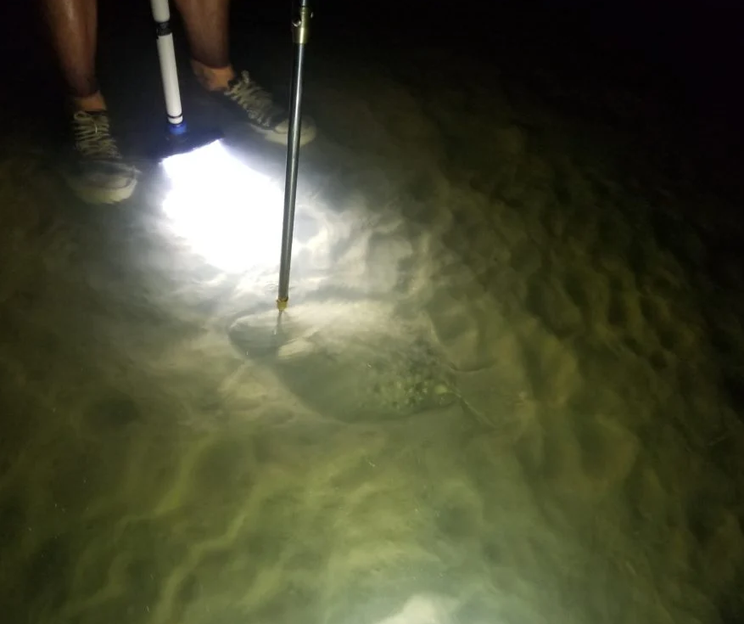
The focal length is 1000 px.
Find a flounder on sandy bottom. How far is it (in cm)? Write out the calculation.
Position in the image: (349, 360)
Edge pixels: (230, 328), (455, 389)
Apparent span = √((455 - 230)² + (389 - 328)²) = 233 px
Physical span ≈ 42.0 cm
Depth = focal length × physical span / apparent span = 1000 × 42.0 / 233 = 180.3 cm
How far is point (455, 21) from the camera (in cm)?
260.7
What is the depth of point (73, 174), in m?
2.010
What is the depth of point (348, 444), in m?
1.694
